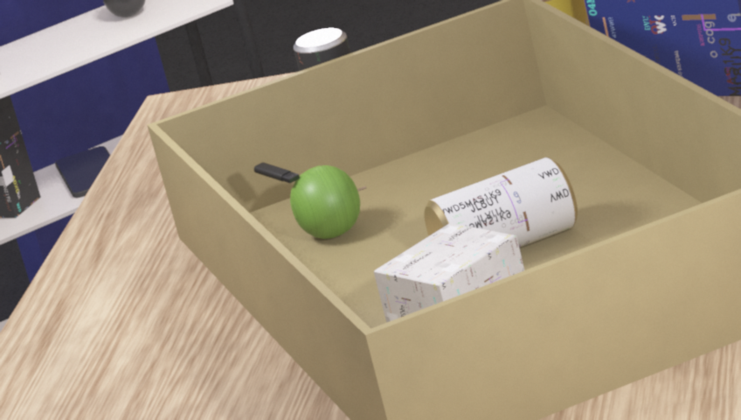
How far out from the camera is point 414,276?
2.202m

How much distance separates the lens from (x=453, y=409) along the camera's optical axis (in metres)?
2.041

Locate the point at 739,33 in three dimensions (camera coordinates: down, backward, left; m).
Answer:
(-0.167, -2.547, -0.351)

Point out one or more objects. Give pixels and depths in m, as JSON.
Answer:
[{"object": "USB stick", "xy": [275, 172], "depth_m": 2.474}]

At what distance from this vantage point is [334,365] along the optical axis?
2131 millimetres

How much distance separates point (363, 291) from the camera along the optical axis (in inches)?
92.79

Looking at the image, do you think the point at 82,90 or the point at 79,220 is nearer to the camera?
the point at 79,220

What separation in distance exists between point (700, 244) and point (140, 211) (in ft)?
2.508

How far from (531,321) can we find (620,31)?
0.636m

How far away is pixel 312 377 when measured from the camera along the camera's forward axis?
2.224 metres

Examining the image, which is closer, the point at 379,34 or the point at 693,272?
the point at 693,272

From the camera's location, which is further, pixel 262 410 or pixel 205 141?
pixel 205 141

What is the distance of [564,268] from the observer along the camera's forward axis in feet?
6.691

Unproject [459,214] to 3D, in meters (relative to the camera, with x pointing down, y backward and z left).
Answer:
(0.004, -2.319, -0.077)

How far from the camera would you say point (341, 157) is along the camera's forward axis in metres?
2.604

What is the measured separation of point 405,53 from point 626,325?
598mm

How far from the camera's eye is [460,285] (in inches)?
86.35

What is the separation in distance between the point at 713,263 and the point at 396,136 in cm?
59.7
